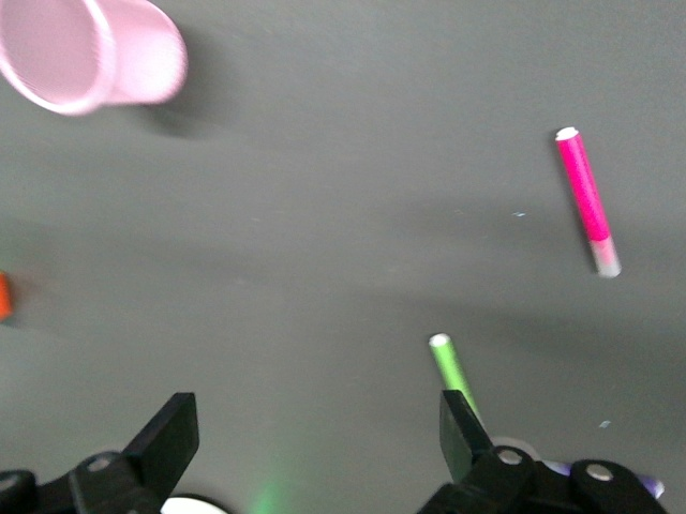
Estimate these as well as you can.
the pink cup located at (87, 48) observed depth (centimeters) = 34.8
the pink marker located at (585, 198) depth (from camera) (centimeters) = 33.4
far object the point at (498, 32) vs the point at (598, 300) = point at (598, 300)
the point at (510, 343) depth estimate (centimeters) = 40.1
